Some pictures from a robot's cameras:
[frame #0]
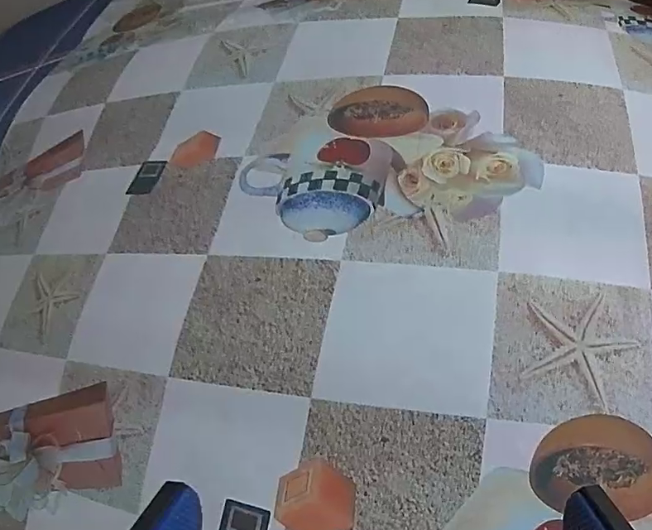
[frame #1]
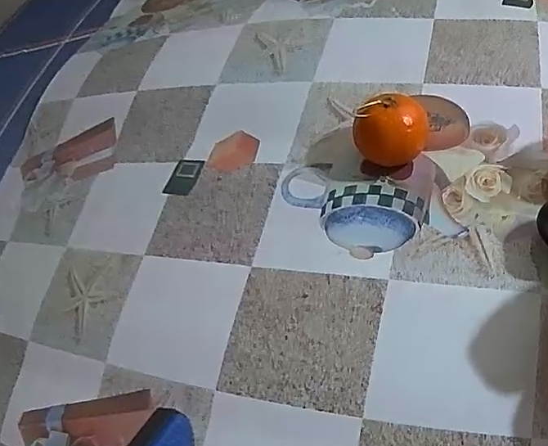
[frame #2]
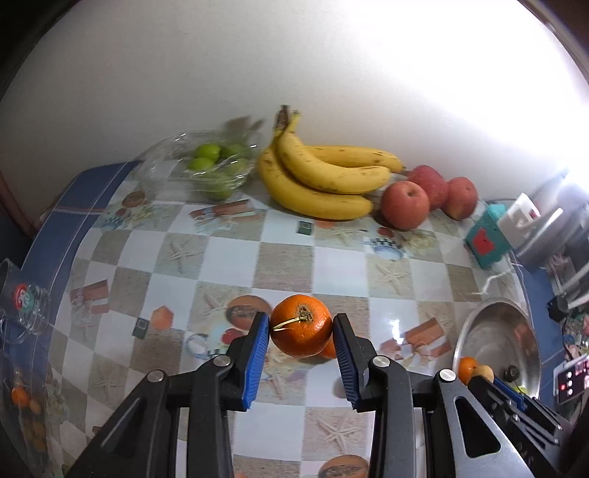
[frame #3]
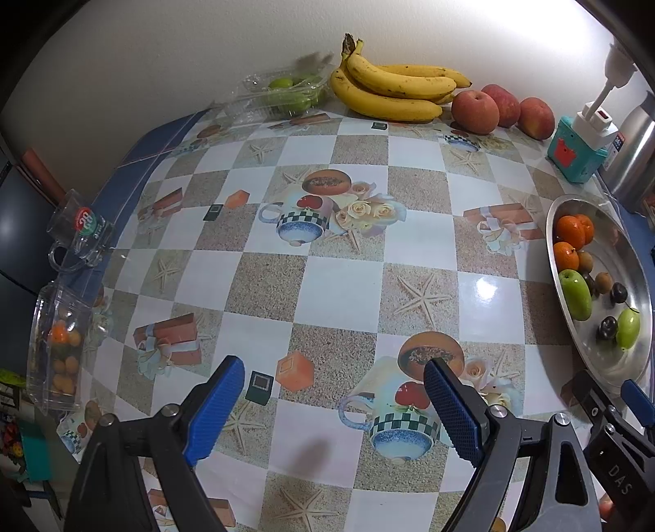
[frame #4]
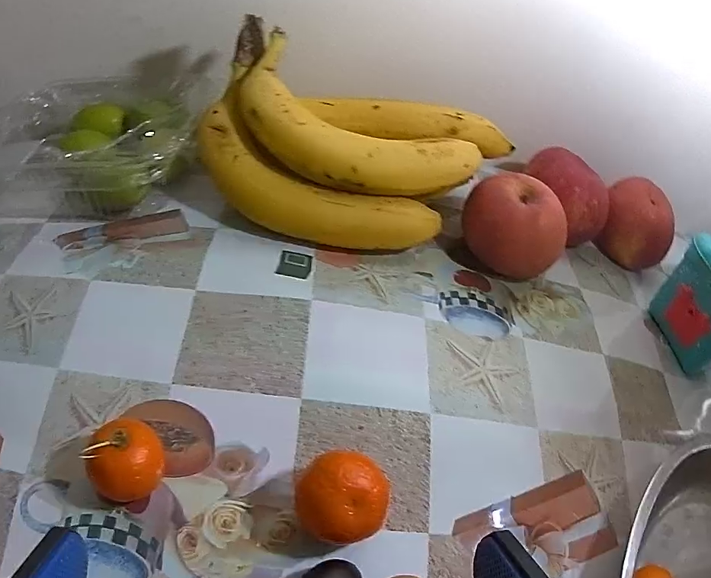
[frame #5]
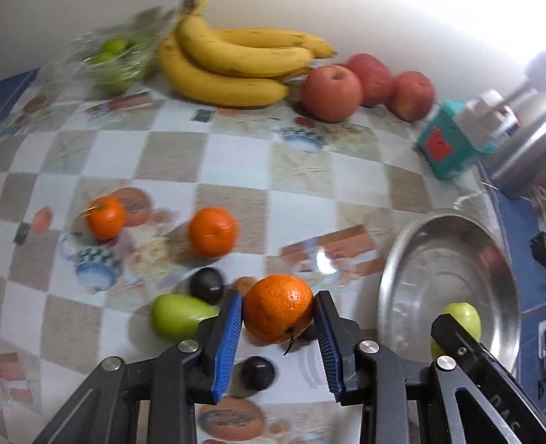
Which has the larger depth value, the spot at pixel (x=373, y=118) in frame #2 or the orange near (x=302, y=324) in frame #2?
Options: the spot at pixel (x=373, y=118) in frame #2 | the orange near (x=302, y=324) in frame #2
the spot at pixel (x=373, y=118) in frame #2
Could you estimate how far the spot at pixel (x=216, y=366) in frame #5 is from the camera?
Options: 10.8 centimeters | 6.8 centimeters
6.8 centimeters
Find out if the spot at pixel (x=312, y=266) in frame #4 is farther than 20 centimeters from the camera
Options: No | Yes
Yes
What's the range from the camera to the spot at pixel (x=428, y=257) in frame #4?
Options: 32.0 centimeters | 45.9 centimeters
32.0 centimeters
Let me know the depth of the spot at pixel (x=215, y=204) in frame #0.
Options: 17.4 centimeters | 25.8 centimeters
25.8 centimeters
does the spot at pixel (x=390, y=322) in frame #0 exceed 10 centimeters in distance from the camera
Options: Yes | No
Yes
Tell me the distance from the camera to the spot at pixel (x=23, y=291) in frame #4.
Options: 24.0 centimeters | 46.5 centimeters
24.0 centimeters
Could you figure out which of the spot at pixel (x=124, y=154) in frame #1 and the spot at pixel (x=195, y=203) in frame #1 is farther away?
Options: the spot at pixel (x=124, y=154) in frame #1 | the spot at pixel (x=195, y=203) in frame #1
the spot at pixel (x=124, y=154) in frame #1
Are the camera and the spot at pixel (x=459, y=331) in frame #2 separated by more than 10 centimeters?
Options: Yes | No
Yes
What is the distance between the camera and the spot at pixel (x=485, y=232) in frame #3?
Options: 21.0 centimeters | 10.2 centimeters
21.0 centimeters
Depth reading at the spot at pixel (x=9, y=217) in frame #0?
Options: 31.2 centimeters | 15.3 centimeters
31.2 centimeters
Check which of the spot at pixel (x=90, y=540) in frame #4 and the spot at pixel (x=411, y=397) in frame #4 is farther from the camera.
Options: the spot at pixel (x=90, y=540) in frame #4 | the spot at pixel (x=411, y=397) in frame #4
the spot at pixel (x=411, y=397) in frame #4
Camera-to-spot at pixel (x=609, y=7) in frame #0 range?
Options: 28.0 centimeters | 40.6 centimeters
28.0 centimeters
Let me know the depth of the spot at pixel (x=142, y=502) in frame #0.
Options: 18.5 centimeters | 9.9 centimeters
18.5 centimeters
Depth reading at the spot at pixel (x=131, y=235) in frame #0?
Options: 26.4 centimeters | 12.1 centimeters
26.4 centimeters
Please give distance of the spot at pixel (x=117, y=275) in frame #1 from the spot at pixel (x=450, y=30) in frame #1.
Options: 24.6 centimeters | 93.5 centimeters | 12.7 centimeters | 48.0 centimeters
24.6 centimeters
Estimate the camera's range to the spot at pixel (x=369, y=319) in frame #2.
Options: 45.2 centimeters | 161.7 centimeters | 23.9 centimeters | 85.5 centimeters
23.9 centimeters
